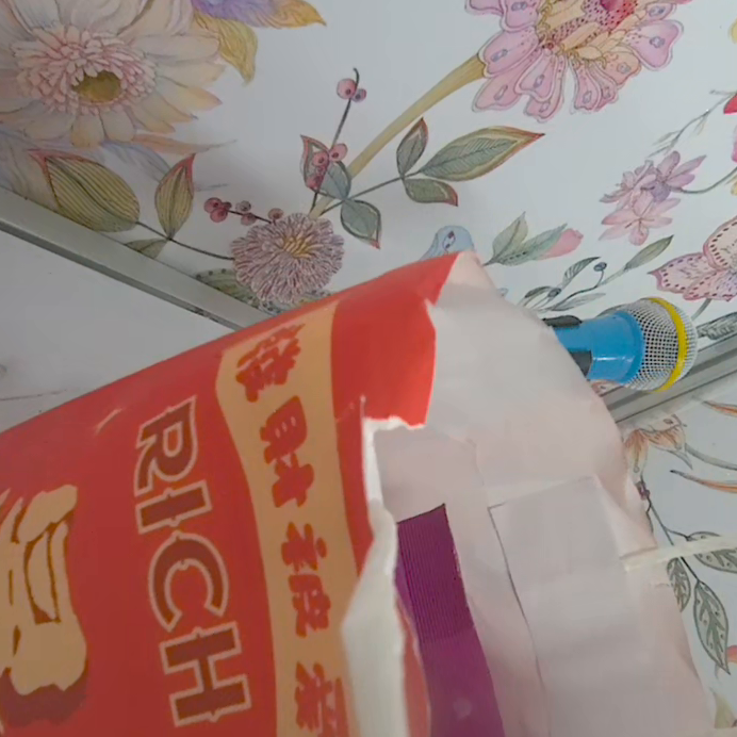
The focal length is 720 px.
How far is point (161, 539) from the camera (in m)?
0.135
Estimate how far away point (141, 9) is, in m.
0.353
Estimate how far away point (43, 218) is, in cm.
42.2
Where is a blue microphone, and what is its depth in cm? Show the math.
Position in the image: (631, 347)
Opposite edges: (616, 307), (633, 389)
Size in pixels = √((633 − 616)² + (389 − 307)²) = 84 px
Physical size ≈ 4.5 cm
Distance = focal length × physical size ÷ size in pixels = 720 × 4.5 ÷ 84 = 38.6 cm
